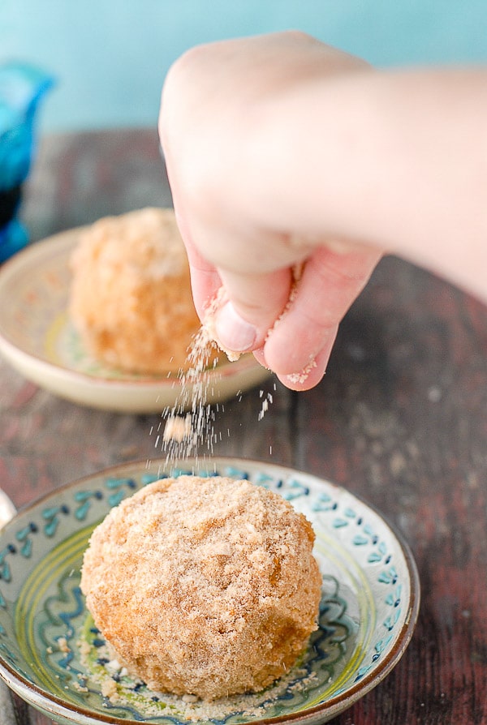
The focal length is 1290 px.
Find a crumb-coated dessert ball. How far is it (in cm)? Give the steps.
Position in the image: (204, 585)
Opposite edges: (84, 558), (316, 610)
Span in pixels = sqrt((316 - 84)^2 + (610 - 558)^2) = 238 px
Actual span: about 7.6 cm
Depth = focal length * actual span / span in pixels = 1290 * 7.6 / 238 = 41.2 cm
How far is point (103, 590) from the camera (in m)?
0.42
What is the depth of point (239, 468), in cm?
48.2
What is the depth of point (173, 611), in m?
0.40
